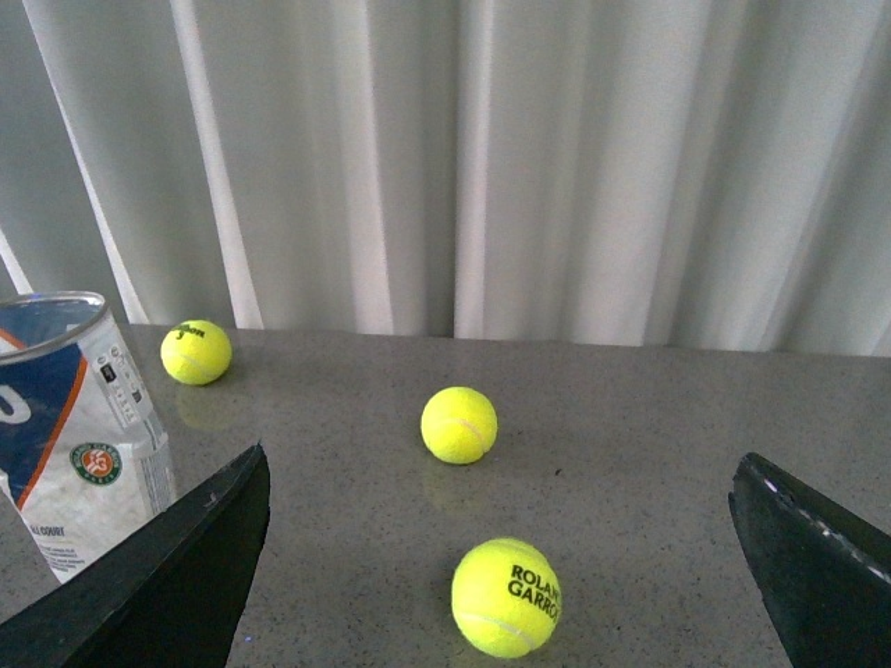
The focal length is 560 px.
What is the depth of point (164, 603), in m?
0.069
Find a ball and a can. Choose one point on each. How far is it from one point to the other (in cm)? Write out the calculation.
Ball: at (506, 587), depth ≈ 31.4 cm
Can: at (85, 451), depth ≈ 25.7 cm
Gap across the image ≈ 22.2 cm
Depth gap = 31.4 - 25.7 = 5.7 cm
Straight-line distance = √(gap across the image² + depth gap²) = √(22.2² + 5.7²) = 22.9 cm
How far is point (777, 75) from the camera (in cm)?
54.6
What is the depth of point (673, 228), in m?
0.634
